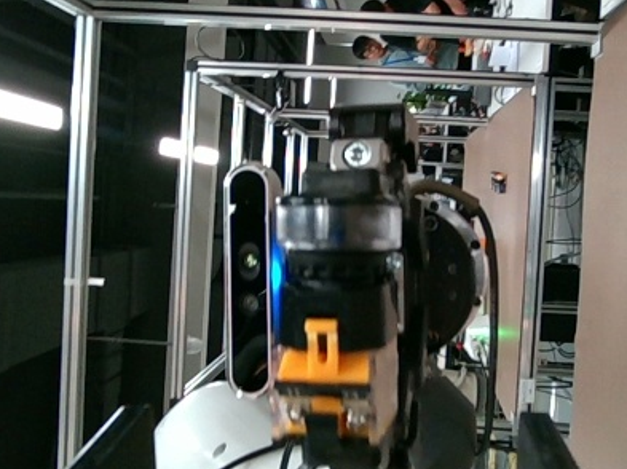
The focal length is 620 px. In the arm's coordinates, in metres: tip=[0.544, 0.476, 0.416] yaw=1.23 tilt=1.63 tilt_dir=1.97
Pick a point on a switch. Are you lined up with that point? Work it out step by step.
Switch: pixel (318, 377)
Going straight down, the gripper lands at: (341, 425)
Offset right in the image ≈ 0.008 m, ignoring height (the point only appears left of the landing spot because of the viewpoint)
Offset up in the image ≈ -0.009 m, ignoring height (the point only appears above the landing spot because of the viewpoint)
Image right, in the arm's axes = (cos(yaw), sin(yaw)) = (cos(1.23), sin(1.23)) = (0.334, 0.942)
Image up, in the arm's axes = (-sin(yaw), cos(yaw)) = (-0.942, 0.334)
Move = offset right × image right + offset up × image up = 0.008 × (0.334, 0.942) + (-0.009) × (-0.942, 0.334) = (0.011, 0.005) m
Goal = tip + move = (0.544, 0.476) + (0.011, 0.005) = (0.555, 0.481) m
Length of the move = √(0.011² + 0.005²) = 0.012 m
Lined up (within 0.02 m)? 0.012 < 0.02, so yes
